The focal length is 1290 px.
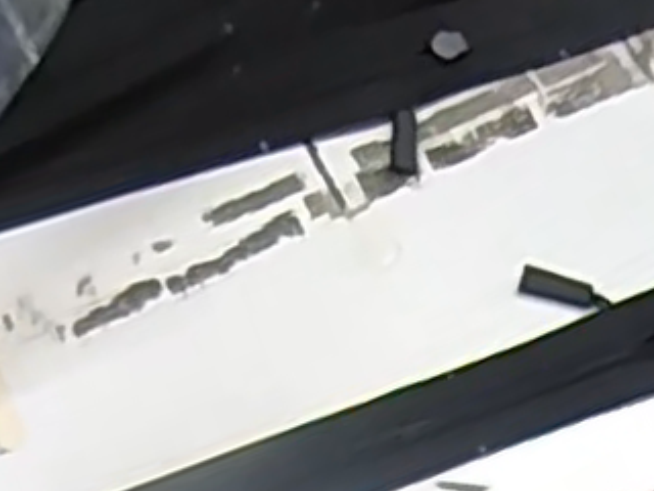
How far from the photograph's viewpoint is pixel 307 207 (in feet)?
1.447

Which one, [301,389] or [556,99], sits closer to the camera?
[301,389]

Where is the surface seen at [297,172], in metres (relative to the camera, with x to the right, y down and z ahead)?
(-0.010, -0.025, 0.447)

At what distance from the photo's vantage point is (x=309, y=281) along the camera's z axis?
429 millimetres

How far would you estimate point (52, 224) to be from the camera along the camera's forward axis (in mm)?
442

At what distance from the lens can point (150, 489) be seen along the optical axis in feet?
1.304

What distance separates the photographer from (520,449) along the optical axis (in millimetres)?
393

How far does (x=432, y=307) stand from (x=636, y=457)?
82mm

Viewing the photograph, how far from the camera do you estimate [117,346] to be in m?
0.420

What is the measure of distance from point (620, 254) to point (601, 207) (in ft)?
0.063

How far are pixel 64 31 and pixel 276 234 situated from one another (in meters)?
0.094

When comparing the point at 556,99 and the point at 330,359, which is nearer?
the point at 330,359

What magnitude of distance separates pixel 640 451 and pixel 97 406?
0.169 metres

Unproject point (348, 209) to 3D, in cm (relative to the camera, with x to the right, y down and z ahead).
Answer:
(0.7, -1.2, 44.0)

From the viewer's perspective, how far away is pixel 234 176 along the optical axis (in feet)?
1.469

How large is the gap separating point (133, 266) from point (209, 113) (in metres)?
0.059

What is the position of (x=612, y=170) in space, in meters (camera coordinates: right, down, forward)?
(0.098, -0.026, 0.439)

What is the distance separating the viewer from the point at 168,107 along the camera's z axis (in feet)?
1.474

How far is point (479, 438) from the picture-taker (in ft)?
1.302

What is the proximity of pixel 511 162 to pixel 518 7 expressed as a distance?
0.209 ft
